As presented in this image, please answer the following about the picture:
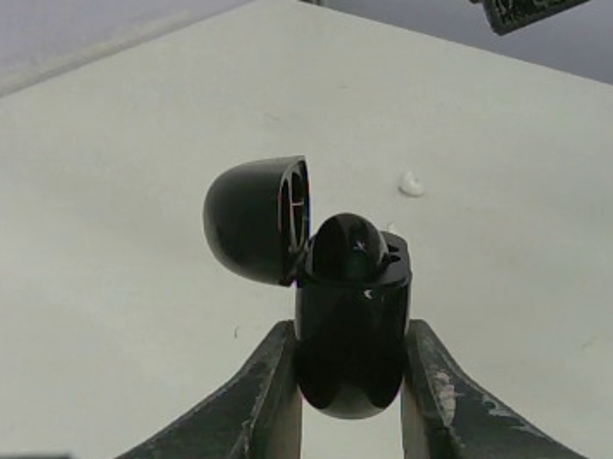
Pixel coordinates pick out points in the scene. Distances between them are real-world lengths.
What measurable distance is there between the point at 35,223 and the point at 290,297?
20.1 centimetres

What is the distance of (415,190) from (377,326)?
41.2 cm

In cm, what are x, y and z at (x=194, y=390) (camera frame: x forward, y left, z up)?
(37.1, 6.1, -8.8)

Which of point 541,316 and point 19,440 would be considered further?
point 541,316

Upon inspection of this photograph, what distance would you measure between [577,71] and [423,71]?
0.682 ft

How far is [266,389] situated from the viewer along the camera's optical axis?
0.104 meters

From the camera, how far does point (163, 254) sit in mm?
468

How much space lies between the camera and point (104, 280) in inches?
17.58

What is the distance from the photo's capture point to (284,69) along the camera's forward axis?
28.17 inches

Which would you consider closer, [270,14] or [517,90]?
[517,90]

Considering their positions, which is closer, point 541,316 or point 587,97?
point 541,316

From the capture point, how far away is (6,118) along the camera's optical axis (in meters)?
0.627

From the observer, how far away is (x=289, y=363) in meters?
0.120

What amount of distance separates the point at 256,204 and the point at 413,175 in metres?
0.440

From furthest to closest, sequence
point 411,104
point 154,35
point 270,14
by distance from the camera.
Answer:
point 270,14
point 154,35
point 411,104

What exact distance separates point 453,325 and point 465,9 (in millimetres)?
552

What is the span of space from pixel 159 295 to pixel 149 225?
7.9 centimetres

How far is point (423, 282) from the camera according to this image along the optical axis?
1.438 ft

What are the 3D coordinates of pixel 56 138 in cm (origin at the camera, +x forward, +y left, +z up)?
(59.8, 21.4, 7.7)

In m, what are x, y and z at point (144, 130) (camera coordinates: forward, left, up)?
(0.609, 0.142, 0.087)

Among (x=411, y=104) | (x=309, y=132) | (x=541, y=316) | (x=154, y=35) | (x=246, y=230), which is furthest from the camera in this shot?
(x=154, y=35)

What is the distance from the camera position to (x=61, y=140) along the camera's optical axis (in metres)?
0.595

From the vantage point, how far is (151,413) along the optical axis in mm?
358
